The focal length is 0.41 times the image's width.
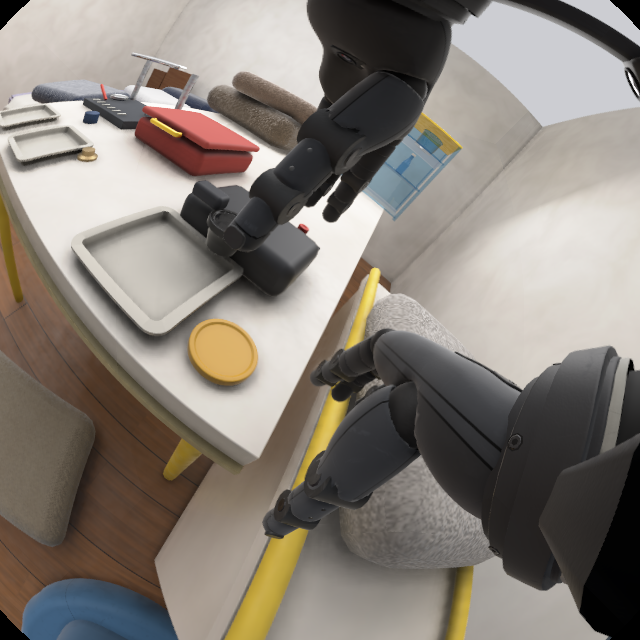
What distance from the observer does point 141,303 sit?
0.220 meters

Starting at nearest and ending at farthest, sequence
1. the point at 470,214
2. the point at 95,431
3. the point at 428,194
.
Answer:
the point at 95,431 → the point at 470,214 → the point at 428,194

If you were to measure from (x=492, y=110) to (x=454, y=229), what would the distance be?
5.160ft

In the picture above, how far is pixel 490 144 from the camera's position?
1975 millimetres

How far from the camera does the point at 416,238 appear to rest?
2.825 metres

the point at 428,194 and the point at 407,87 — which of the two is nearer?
the point at 407,87

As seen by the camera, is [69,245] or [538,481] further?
[69,245]

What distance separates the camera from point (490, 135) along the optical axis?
191.9cm

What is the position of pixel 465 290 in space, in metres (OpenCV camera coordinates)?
(0.937, -0.190, 1.490)

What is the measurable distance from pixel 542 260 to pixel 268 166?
131.4cm

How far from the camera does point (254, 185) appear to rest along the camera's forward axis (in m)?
0.094

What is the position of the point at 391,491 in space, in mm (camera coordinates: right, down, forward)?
(60, 145, 181)

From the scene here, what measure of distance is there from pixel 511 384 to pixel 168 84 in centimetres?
452.0

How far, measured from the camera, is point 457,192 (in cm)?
240.0

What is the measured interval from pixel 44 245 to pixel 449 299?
1.873 meters

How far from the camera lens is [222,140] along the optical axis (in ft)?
1.431

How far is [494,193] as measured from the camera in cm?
194.9

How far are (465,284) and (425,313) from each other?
137.3 centimetres

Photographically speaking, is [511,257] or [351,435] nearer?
[351,435]

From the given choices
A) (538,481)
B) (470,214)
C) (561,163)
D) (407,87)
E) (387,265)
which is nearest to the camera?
(538,481)

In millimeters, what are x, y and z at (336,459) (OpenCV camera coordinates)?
(6, 51, 87)

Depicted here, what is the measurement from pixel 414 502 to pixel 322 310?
11.94 inches

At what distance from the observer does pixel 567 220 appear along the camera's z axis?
851 mm
